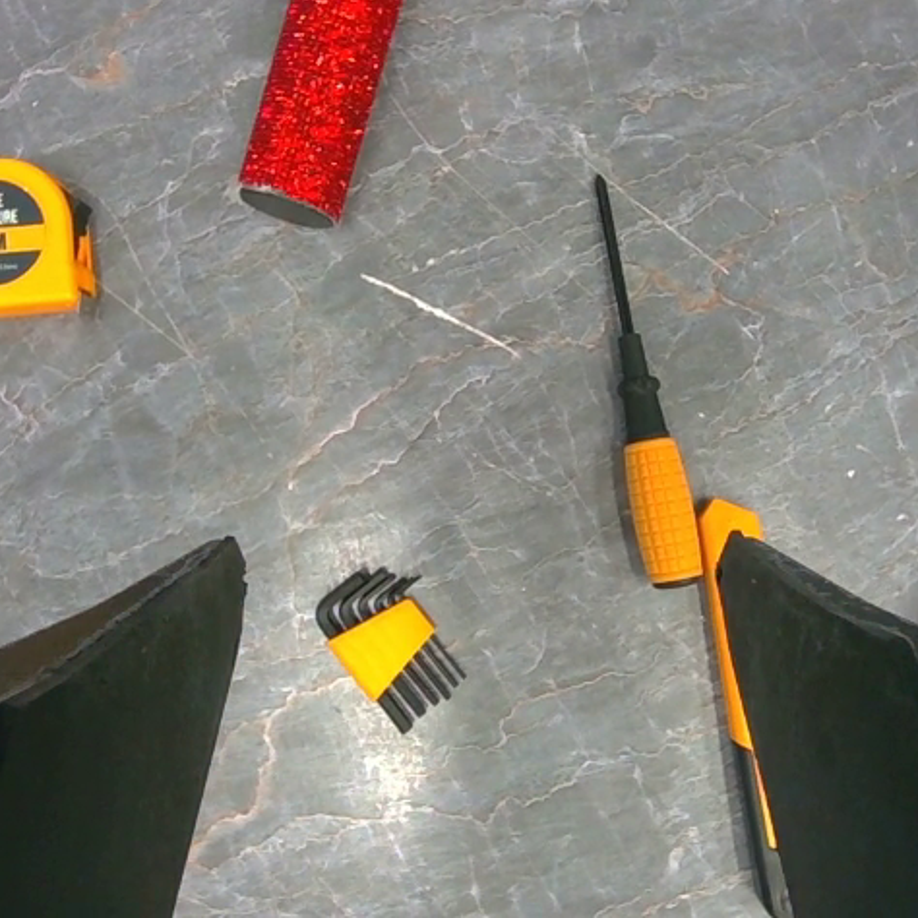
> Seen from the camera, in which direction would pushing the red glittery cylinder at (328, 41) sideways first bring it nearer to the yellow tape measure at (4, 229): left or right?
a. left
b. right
a
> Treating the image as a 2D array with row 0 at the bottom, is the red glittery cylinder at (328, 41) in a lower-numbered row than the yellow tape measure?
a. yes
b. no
b
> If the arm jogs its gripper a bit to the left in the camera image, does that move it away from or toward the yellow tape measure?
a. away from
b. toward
b
